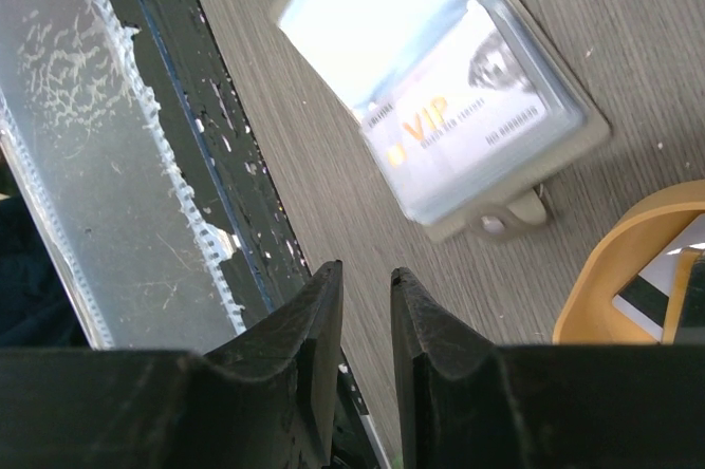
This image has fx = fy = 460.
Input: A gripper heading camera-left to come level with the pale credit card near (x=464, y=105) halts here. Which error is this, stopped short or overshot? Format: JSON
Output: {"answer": "overshot"}
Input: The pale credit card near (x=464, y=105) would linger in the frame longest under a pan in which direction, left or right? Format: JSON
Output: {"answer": "right"}
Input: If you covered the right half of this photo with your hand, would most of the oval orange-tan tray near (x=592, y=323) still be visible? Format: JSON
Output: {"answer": "no"}
